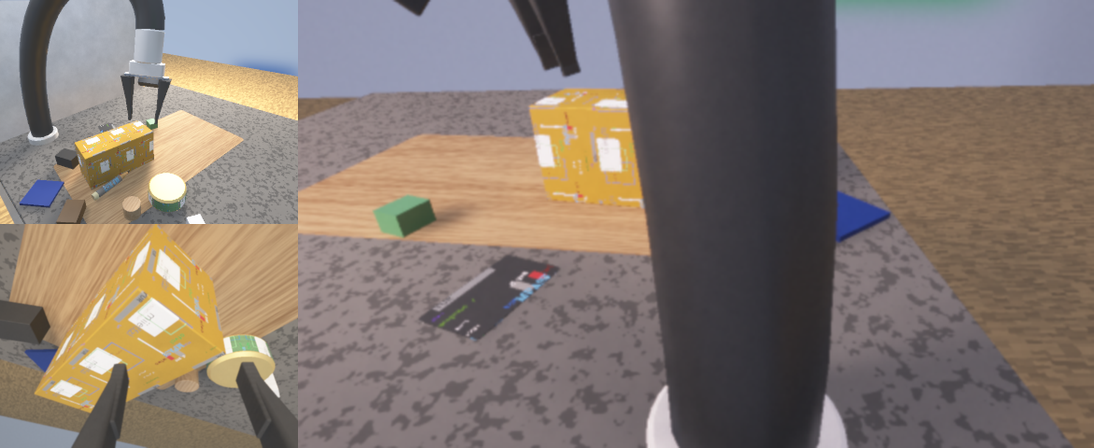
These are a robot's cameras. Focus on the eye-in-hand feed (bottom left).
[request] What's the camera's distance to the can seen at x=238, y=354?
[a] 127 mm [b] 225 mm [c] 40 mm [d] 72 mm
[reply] b
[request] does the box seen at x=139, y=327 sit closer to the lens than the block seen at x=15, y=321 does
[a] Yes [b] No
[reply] a
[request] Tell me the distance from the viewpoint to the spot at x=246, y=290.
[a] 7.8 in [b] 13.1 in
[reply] a
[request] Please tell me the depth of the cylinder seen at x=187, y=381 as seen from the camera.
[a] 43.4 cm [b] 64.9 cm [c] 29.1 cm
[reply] c
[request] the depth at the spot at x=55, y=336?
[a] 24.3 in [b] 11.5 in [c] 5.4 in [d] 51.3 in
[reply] b
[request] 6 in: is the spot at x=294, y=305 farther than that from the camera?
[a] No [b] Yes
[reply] b
